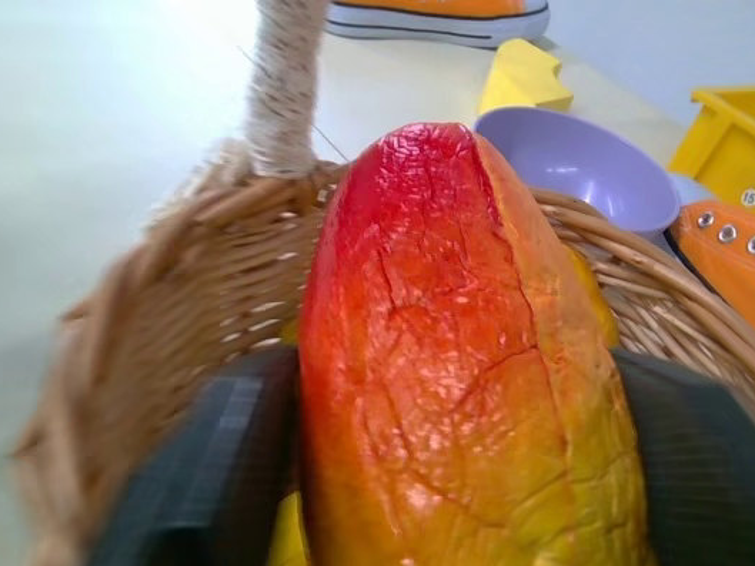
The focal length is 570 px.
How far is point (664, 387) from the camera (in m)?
0.07
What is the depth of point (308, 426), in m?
0.08
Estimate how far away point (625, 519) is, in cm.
7.1
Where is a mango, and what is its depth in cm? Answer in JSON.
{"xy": [474, 505], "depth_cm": 6.6}
